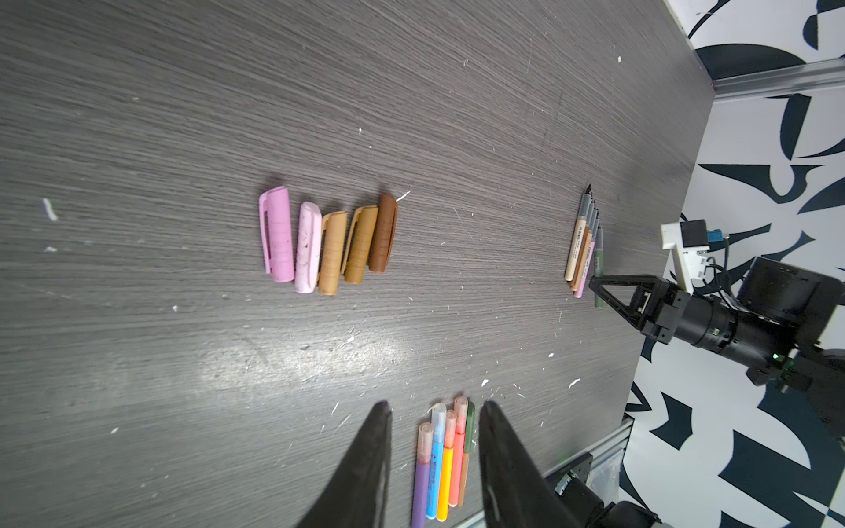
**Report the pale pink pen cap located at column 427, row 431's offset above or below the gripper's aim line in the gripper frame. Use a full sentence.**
The gripper's vertical error to the pale pink pen cap located at column 427, row 431, expressed in its own frame, is 20.4 centimeters down.

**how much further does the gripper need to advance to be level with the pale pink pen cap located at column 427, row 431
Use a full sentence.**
Moving straight along its axis, the tool tip reaches the level of the pale pink pen cap located at column 427, row 431 after 13.2 centimeters.

